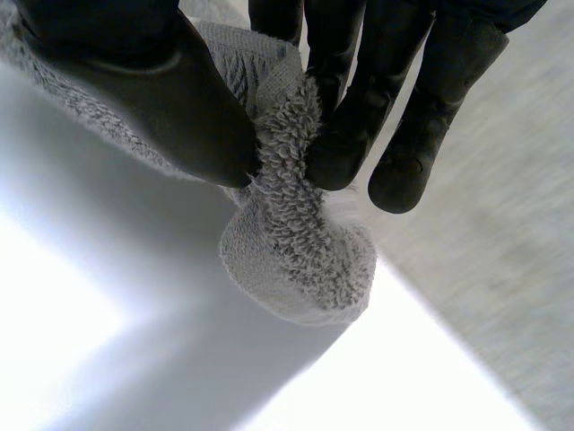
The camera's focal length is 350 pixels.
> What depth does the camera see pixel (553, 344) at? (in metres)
I'd say 0.49 metres.
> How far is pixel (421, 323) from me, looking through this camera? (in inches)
Somewhere near 20 inches.
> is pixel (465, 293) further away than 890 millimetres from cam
no
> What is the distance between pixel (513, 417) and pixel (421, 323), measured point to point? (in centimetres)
The distance is about 17 centimetres.
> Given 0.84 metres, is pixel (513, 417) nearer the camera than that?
yes
